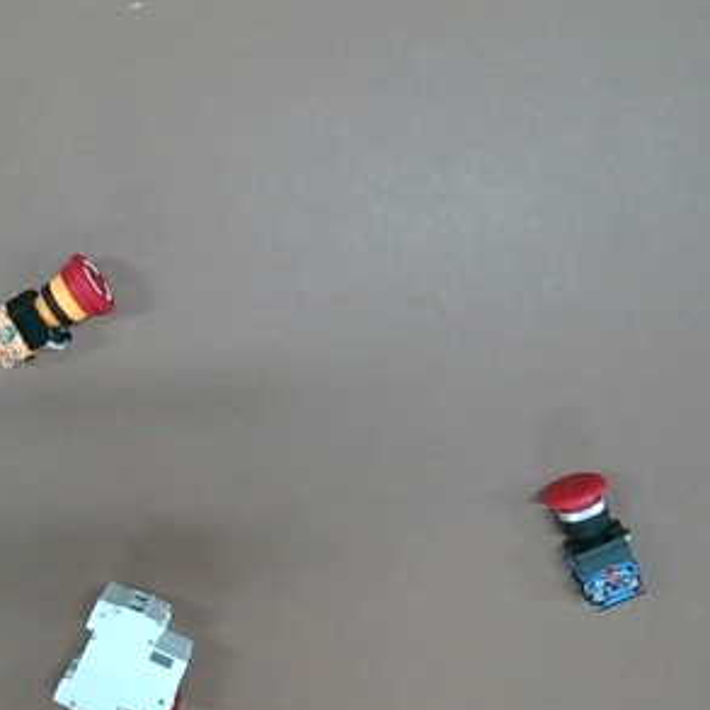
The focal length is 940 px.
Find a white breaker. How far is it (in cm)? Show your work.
Location: (132, 665)
Endpoints: (88, 642), (178, 683)
Size in pixels = sqrt((178 - 88)^2 + (683 - 642)^2) = 99 px
True size ≈ 6.0 cm
Distance = focal length * true size / size in pixels = 940 * 6.0 / 99 = 57.0 cm
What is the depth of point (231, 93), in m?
0.540
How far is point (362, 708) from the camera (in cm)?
60.6
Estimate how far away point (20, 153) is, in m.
0.548
